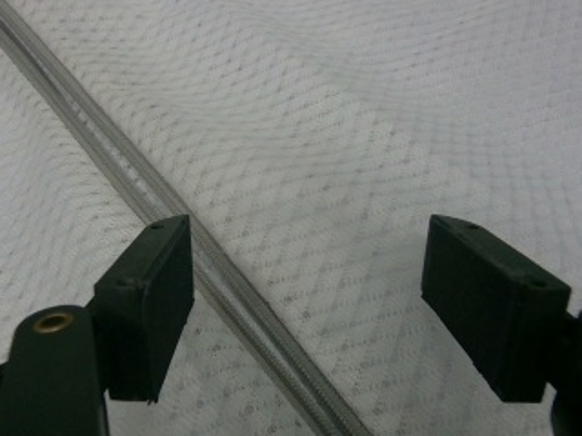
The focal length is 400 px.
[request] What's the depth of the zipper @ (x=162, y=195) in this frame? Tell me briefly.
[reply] Looks like 142 mm.
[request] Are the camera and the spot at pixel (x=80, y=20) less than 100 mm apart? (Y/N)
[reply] N
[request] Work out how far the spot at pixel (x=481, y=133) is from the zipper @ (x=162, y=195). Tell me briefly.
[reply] Estimated: 120 mm.
